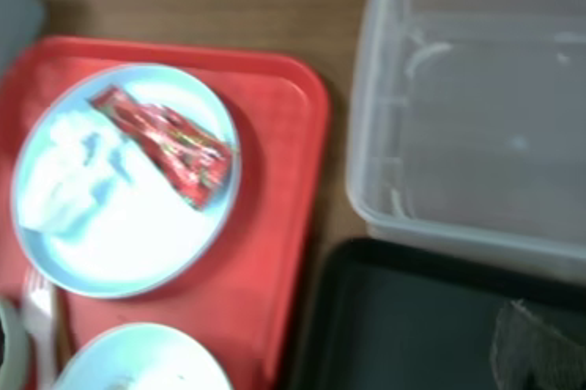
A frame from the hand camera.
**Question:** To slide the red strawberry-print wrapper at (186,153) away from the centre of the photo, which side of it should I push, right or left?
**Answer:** right

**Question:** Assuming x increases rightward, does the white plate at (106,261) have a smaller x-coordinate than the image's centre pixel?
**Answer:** yes

